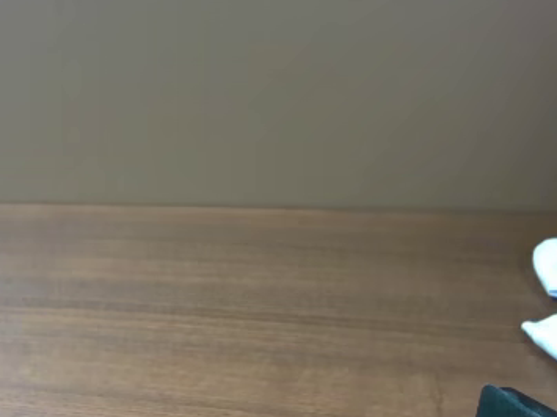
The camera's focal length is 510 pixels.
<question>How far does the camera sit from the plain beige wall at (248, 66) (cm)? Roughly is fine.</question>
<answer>around 56 cm</answer>
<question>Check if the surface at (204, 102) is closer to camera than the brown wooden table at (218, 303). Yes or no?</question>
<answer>no</answer>
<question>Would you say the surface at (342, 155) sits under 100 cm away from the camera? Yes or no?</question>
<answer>yes</answer>
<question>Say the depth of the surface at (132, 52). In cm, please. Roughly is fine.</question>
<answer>around 56 cm</answer>
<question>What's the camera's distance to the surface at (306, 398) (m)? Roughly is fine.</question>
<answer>around 0.34 m</answer>
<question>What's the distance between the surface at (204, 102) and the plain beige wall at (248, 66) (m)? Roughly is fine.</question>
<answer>around 0.07 m</answer>
